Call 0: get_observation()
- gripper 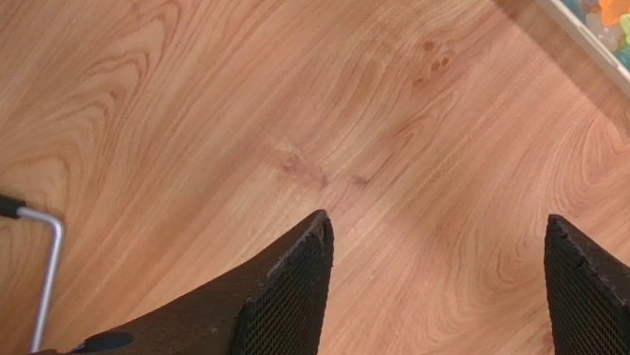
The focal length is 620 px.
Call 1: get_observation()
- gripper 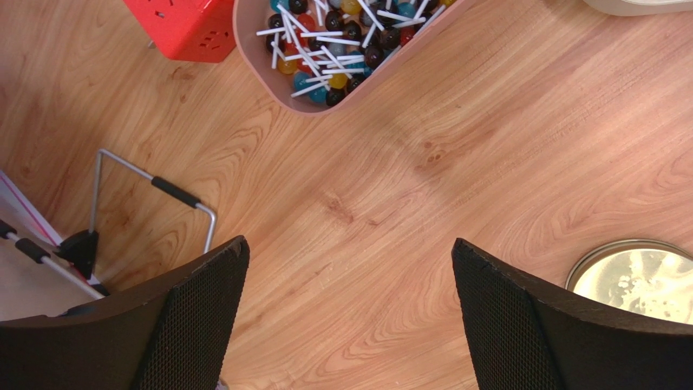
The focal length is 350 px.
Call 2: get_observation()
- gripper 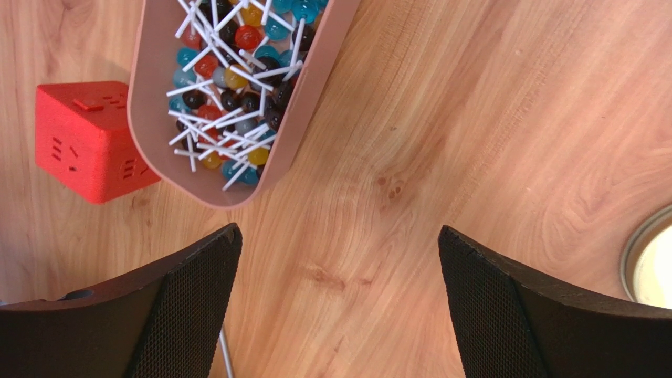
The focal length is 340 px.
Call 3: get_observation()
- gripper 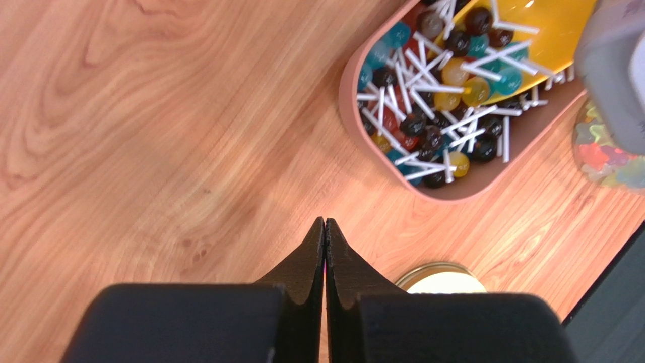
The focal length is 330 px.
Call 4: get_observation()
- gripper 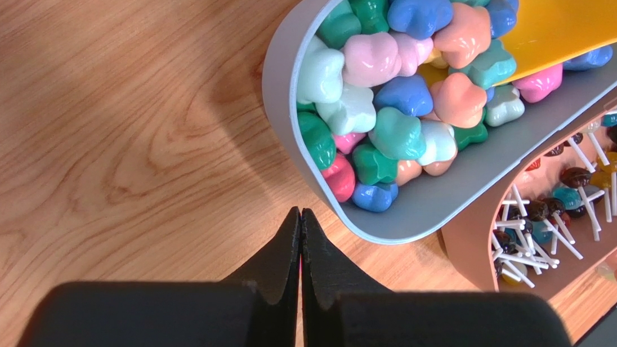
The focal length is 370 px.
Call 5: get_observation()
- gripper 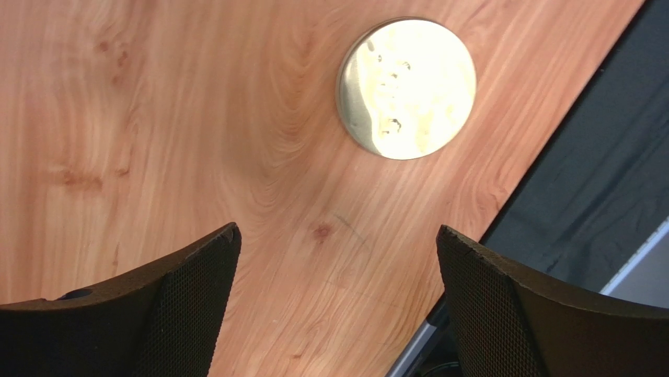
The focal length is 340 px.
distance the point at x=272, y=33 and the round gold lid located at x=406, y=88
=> about 0.085 m
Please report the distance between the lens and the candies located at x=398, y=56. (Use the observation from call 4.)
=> about 0.139 m
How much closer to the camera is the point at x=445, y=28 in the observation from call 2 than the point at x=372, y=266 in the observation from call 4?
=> 0.033 m
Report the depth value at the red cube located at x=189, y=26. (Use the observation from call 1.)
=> about 0.228 m
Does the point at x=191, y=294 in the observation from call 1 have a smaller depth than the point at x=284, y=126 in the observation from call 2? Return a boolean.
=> true
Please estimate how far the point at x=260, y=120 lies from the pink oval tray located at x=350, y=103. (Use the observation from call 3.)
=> about 0.055 m
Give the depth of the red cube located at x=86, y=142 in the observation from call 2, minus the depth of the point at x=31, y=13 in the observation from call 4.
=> 0.096 m
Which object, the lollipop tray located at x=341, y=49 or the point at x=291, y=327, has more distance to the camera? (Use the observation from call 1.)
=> the point at x=291, y=327
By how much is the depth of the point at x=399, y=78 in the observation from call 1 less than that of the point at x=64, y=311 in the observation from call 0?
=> 0.116 m
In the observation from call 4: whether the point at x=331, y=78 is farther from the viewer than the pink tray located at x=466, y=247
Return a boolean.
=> false
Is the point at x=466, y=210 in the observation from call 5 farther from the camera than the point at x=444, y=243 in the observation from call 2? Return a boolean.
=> true
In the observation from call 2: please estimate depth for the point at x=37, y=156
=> about 0.232 m
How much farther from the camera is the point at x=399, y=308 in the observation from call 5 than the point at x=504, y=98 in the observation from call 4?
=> 0.110 m
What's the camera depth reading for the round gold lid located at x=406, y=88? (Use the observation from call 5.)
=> about 0.201 m
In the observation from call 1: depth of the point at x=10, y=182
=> about 0.431 m
